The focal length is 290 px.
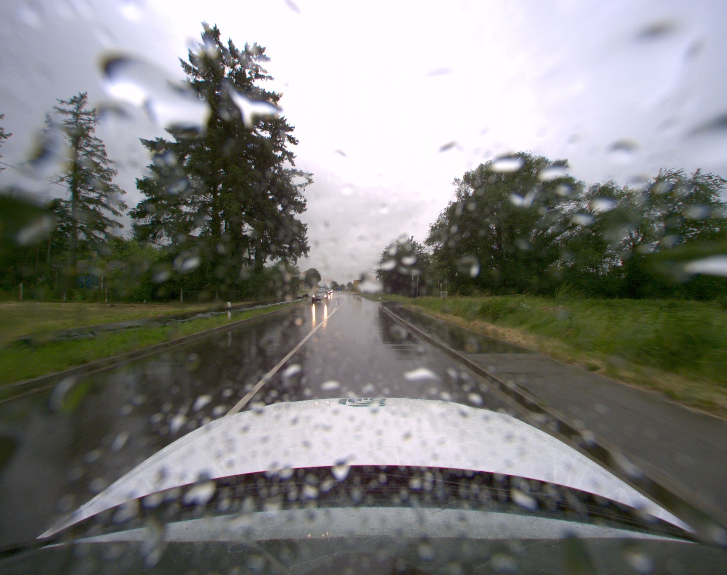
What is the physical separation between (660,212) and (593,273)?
9854 mm

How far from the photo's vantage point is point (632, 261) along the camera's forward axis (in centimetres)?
3535

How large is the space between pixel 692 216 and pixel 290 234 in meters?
41.8

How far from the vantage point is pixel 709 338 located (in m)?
4.52

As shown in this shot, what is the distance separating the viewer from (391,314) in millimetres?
17609

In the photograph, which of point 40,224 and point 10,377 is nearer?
point 10,377

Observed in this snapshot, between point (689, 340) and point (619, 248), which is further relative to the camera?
point (619, 248)

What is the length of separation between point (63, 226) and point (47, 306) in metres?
10.3

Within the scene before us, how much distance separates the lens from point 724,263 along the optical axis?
103 feet

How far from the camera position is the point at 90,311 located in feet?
57.7

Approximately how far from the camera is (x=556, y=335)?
292 inches

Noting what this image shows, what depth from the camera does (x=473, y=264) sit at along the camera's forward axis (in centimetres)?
3438

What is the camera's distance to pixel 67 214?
85.5ft

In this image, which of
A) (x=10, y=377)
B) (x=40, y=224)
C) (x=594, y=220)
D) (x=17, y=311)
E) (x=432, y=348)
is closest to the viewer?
(x=10, y=377)

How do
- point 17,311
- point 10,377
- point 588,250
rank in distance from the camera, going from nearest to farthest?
point 10,377 < point 17,311 < point 588,250

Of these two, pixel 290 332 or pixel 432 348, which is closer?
pixel 432 348

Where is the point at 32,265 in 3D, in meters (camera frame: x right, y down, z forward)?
(-28.11, -1.84, 24.48)

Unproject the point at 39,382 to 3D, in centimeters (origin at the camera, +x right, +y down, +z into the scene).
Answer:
(-532, 154, 475)

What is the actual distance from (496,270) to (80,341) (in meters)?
43.2

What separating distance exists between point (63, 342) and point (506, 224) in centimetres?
3401

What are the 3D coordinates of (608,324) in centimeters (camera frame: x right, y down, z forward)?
(549, 81, 671)

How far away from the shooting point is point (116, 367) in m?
6.28

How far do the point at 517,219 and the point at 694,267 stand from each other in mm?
17779
